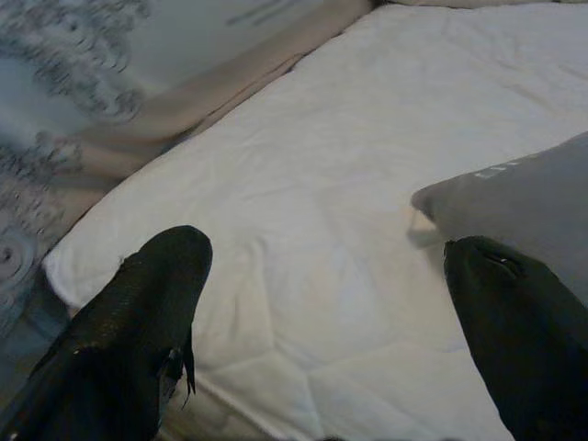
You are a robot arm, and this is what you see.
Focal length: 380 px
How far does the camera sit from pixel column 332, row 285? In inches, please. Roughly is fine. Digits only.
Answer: 14
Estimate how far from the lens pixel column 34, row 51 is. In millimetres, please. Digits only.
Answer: 435
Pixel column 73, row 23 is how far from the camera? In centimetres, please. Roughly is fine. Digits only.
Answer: 46
